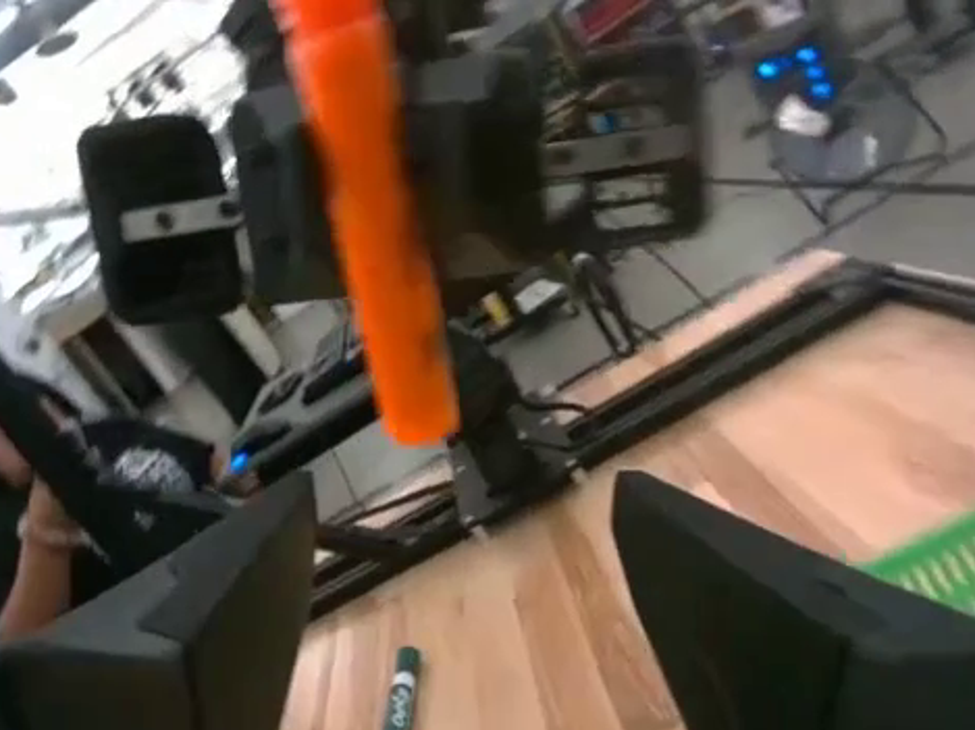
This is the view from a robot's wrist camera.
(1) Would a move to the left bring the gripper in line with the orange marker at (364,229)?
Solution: Yes
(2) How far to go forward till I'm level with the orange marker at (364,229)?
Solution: About 44 millimetres
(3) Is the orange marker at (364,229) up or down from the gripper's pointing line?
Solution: Up
